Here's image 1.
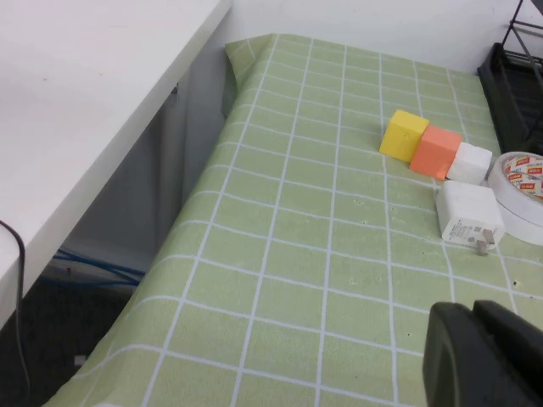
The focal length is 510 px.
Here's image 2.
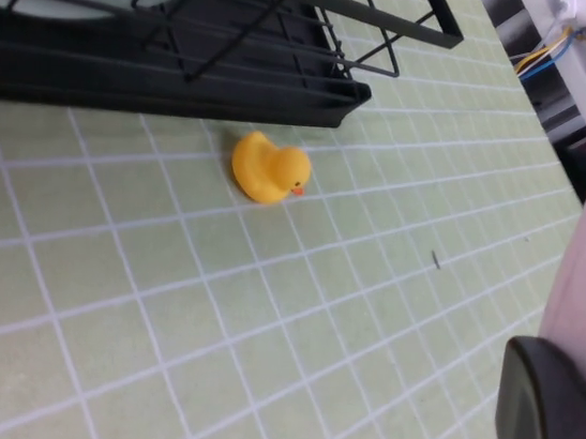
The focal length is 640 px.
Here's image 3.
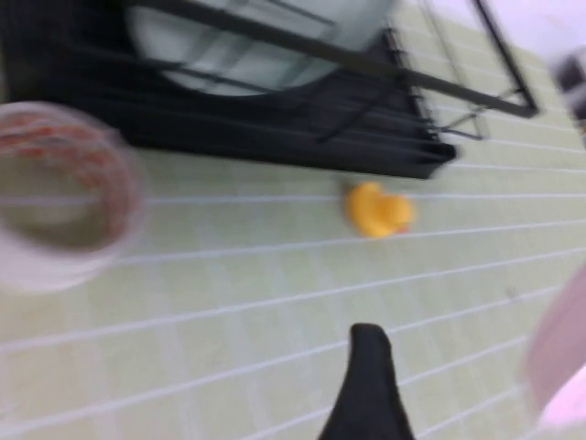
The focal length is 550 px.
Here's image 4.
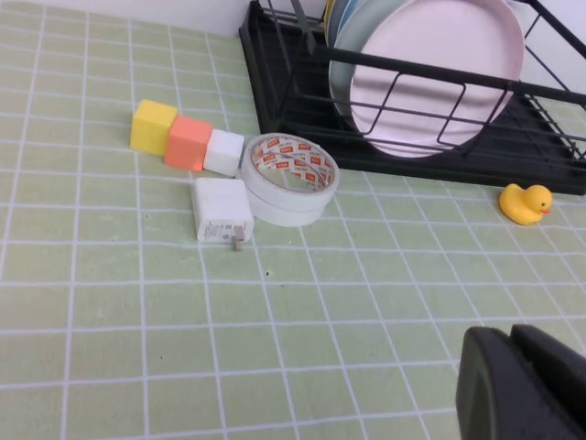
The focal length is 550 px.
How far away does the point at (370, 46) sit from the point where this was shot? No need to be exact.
approximately 55 cm
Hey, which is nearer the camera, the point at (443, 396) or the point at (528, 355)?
the point at (528, 355)
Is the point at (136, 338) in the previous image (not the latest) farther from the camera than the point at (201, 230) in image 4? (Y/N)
N
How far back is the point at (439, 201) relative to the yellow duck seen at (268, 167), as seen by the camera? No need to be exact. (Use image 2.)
approximately 21 cm
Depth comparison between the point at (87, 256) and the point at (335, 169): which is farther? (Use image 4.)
the point at (335, 169)
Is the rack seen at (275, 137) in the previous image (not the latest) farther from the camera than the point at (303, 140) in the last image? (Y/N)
N
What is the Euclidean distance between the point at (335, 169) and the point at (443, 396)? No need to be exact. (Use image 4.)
approximately 22 cm
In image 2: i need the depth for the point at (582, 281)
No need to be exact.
approximately 10 cm
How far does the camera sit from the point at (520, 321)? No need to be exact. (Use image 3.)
approximately 59 cm
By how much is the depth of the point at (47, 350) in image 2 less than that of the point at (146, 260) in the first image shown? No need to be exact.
86 cm
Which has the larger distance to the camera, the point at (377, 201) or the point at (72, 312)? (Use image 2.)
the point at (377, 201)
